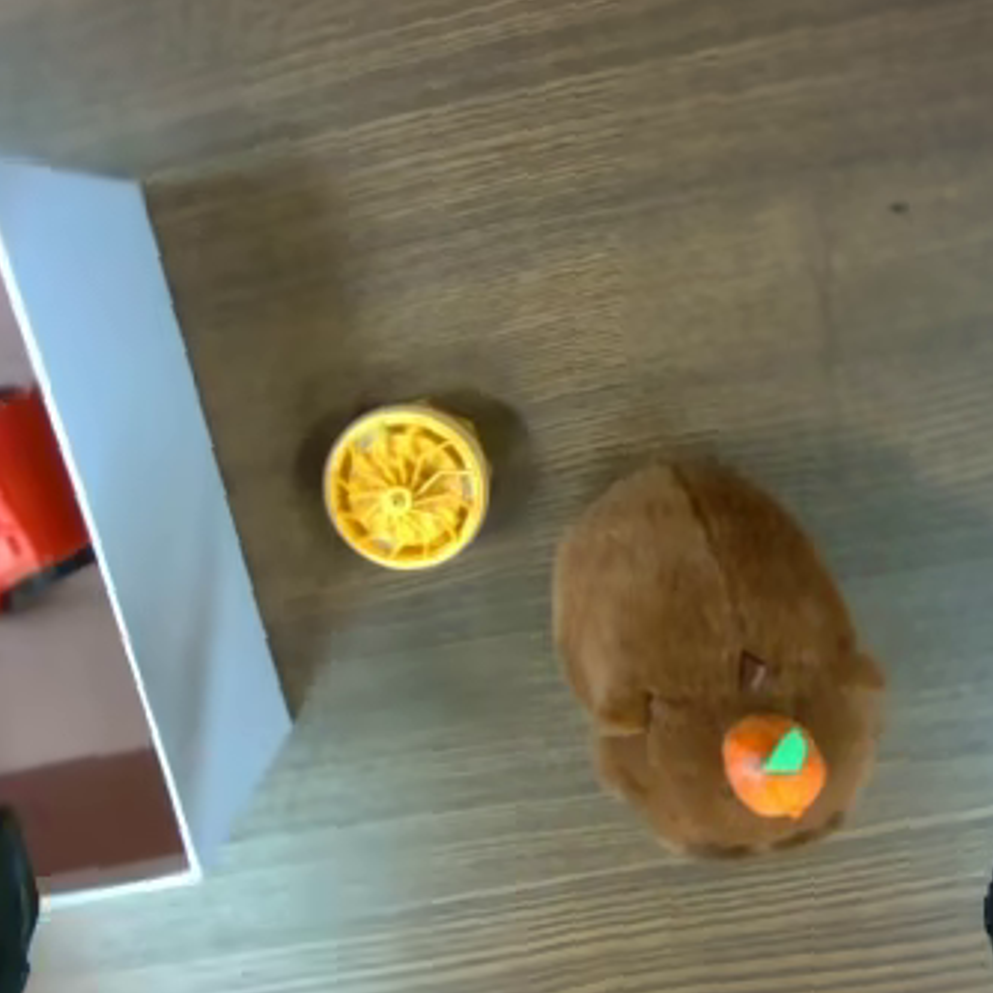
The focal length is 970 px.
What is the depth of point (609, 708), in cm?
24.0
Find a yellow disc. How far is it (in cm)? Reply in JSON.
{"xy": [404, 484], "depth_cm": 30.0}
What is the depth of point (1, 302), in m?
0.316
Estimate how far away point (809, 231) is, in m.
0.301
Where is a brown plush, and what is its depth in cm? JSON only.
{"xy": [717, 663], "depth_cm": 22.8}
